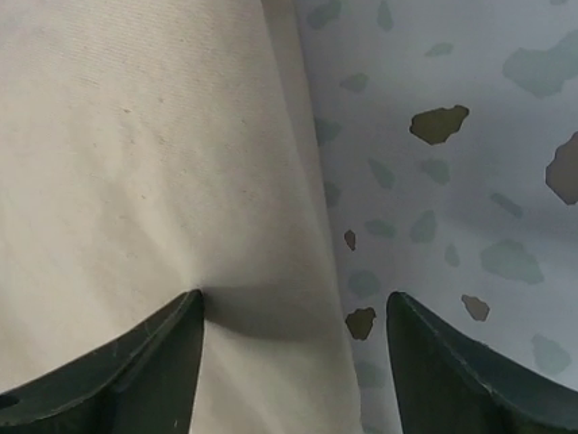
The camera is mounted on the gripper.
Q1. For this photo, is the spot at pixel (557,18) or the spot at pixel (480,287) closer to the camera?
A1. The spot at pixel (557,18)

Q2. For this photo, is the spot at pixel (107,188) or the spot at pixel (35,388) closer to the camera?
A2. The spot at pixel (35,388)

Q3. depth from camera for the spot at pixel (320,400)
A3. Roughly 14.9 cm

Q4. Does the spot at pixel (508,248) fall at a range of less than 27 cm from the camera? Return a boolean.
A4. True

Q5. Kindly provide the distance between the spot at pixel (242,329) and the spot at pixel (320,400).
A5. Roughly 3.1 cm

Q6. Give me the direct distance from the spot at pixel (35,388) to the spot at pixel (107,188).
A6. Roughly 8.2 cm

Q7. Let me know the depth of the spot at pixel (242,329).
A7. Roughly 14.4 cm

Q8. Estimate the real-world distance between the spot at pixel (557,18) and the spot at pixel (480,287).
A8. Roughly 8.6 cm

